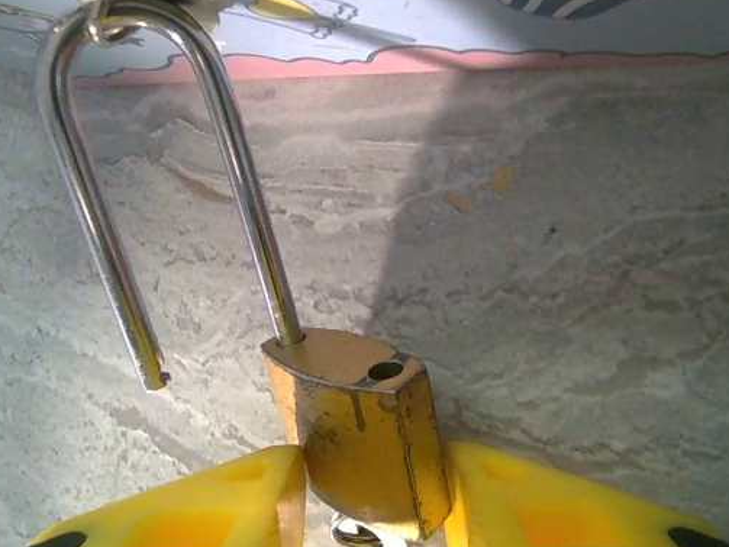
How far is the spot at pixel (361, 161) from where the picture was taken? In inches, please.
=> 4.1 in.
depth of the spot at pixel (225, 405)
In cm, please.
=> 11.9 cm.
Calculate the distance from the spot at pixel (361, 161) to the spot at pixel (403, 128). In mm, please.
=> 10 mm.
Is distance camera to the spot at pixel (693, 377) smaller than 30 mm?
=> No.
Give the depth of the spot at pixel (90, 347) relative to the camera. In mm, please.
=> 139 mm.
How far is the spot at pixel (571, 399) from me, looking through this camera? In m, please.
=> 0.087 m.
